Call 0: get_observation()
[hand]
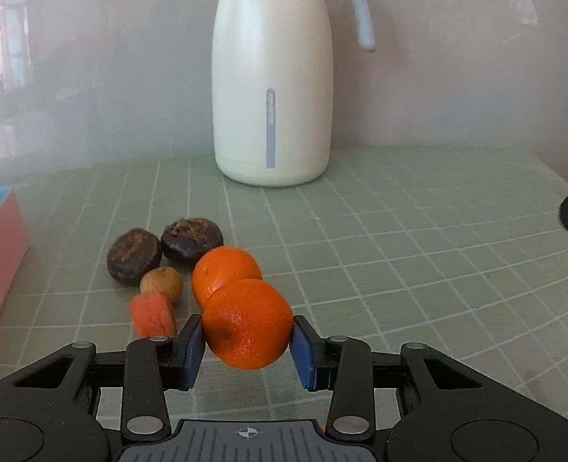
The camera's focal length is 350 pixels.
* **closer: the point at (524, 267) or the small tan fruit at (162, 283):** The small tan fruit at (162, 283).
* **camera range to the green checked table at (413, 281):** 24.3 centimetres.
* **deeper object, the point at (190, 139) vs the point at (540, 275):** The point at (190, 139).
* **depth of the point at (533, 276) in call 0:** 24.7 centimetres.
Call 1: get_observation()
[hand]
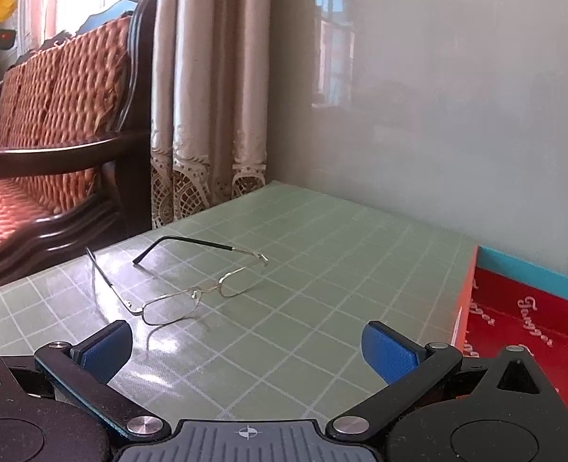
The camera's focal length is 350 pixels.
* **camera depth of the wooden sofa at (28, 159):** 45.1 centimetres.
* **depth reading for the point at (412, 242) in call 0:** 28.5 centimetres.
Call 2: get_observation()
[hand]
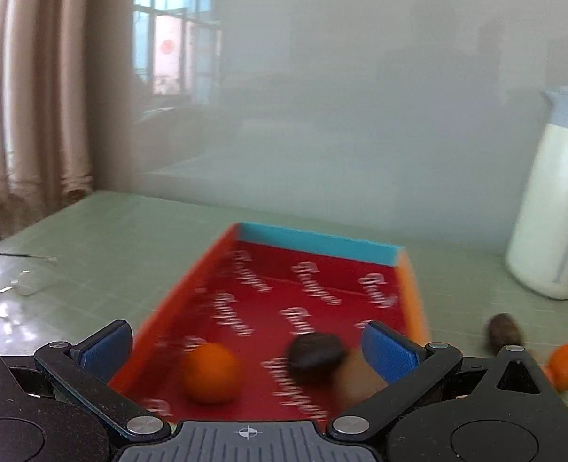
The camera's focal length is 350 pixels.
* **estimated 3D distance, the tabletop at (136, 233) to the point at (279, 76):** 30.8 centimetres.
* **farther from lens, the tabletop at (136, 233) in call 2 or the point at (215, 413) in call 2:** The tabletop at (136, 233) in call 2.
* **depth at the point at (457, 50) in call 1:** 42.0 centimetres.
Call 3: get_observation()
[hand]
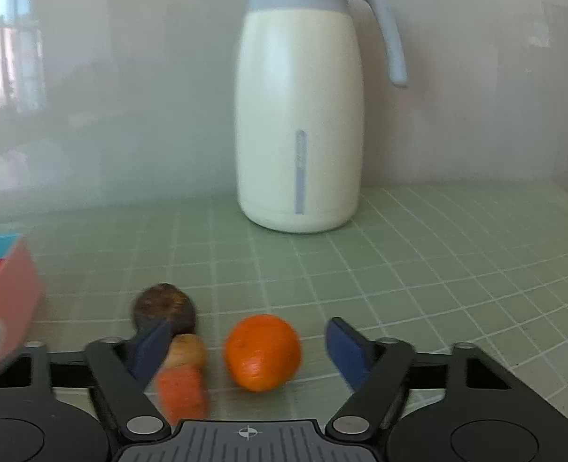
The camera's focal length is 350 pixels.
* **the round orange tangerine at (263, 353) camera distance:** 16.5 centimetres.
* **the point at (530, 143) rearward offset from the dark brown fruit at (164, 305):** 28.8 centimetres.
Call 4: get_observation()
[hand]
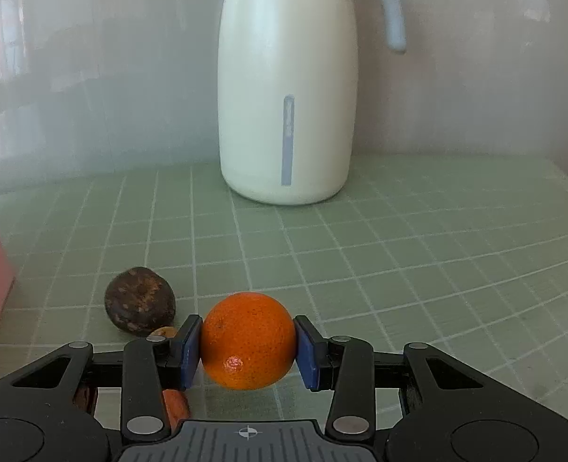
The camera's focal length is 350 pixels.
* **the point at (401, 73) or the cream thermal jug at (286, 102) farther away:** The point at (401, 73).
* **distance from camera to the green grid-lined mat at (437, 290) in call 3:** 26.5 centimetres.
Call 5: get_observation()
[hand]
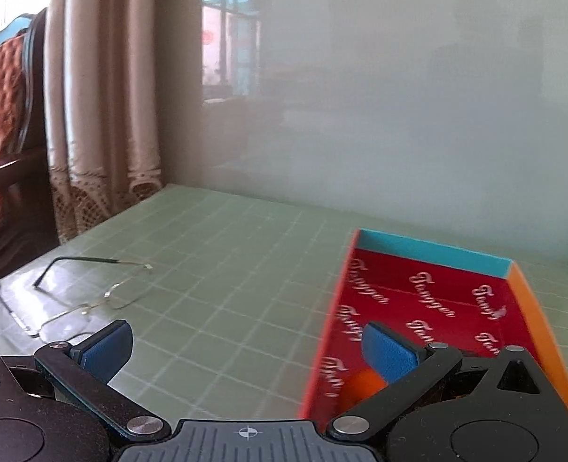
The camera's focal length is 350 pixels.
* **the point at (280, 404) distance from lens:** 20.9 centimetres.
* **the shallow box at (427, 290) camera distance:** 32.9 centimetres.
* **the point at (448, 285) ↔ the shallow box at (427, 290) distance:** 2.2 centimetres.
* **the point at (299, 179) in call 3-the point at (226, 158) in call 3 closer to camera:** The point at (299, 179) in call 3.
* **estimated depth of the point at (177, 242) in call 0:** 23.3 centimetres.
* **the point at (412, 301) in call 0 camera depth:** 22.5 centimetres.
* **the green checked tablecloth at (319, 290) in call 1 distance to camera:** 31.1 centimetres.
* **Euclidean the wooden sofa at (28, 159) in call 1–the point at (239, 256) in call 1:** 40.4 centimetres.
